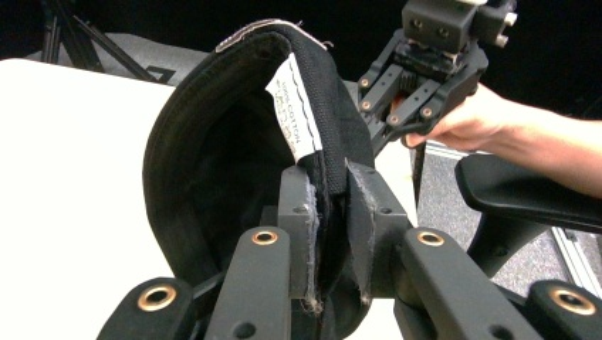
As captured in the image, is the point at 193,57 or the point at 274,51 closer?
the point at 274,51

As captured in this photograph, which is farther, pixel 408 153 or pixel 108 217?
pixel 408 153

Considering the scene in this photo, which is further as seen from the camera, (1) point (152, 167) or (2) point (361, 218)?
(1) point (152, 167)

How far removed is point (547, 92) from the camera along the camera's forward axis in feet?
4.346

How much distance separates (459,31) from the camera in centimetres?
19.8

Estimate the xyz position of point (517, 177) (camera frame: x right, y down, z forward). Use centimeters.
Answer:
(27.2, 0.9, 38.5)

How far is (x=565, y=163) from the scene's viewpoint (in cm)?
31.7

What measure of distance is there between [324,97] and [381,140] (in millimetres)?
115

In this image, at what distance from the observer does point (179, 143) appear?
0.501ft

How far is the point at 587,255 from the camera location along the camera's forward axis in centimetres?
115.9

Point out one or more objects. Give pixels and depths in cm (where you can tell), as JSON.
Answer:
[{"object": "inner band", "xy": [213, 156]}, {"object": "white label", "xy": [294, 112], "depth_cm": 10.6}]

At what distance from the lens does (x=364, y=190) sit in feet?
0.292

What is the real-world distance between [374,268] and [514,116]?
0.891 ft

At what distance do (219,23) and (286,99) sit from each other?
1468 millimetres

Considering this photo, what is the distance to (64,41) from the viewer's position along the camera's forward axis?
1233mm

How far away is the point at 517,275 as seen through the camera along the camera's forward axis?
108.3cm

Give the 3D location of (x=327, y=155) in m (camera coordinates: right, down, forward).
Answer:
(0.008, -0.005, 0.098)

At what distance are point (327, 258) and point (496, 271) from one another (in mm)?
560
